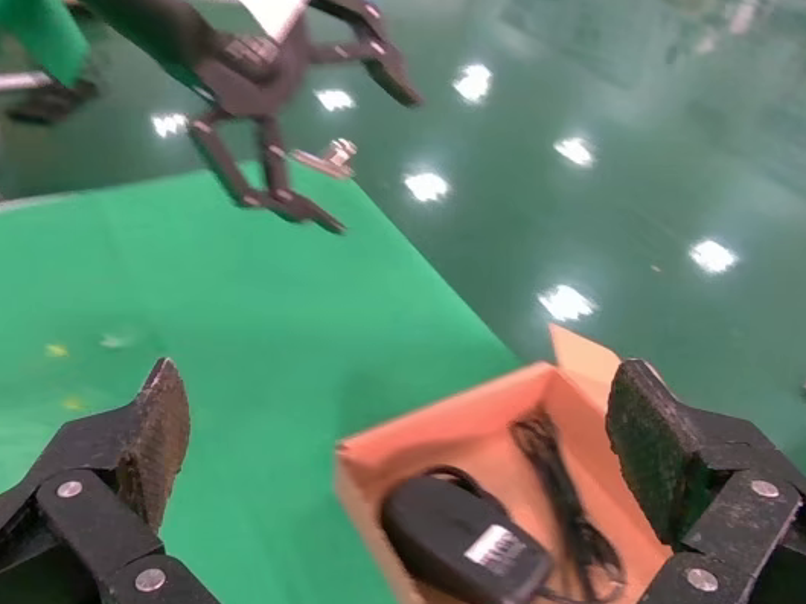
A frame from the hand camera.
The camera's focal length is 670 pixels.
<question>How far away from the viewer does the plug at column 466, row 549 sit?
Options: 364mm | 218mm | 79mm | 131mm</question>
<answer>364mm</answer>
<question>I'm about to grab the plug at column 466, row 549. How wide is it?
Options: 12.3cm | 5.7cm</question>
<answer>5.7cm</answer>
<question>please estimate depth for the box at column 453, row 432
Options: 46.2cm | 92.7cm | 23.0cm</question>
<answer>46.2cm</answer>
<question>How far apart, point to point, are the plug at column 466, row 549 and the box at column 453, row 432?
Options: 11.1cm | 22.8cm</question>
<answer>11.1cm</answer>
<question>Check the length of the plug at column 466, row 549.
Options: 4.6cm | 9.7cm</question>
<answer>9.7cm</answer>
